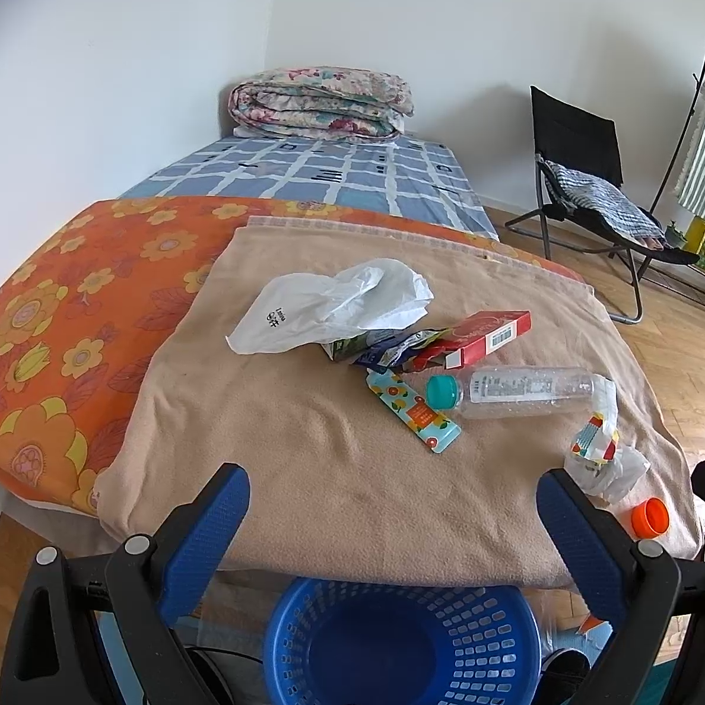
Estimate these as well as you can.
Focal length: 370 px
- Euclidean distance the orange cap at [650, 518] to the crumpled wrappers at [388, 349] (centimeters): 34.2
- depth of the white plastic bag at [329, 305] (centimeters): 31.5
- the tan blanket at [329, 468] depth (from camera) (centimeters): 29.4
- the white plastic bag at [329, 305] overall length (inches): 7.6
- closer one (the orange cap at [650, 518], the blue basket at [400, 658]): orange cap
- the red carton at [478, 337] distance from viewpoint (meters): 0.345
